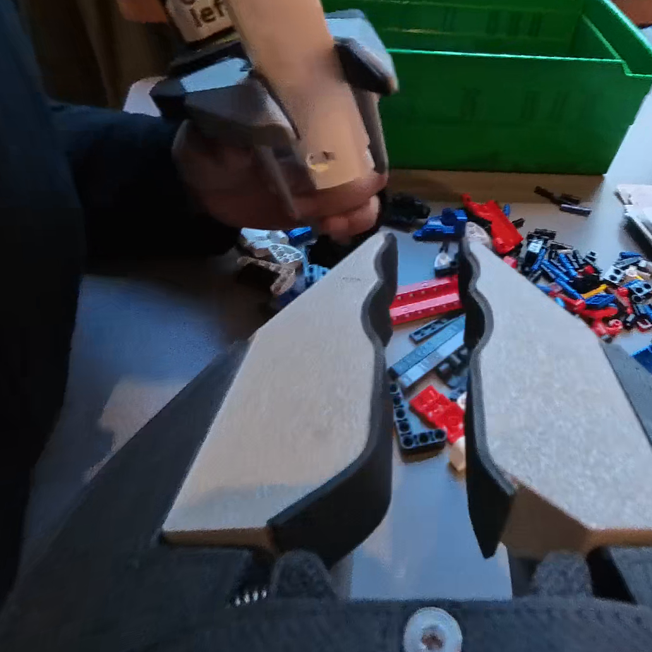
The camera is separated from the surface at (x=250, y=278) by 13.3 in.
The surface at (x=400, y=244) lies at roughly 14.2 in from the camera.
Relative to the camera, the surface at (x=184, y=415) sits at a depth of 3.4 in.
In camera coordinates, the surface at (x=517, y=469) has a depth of 2.7 in.
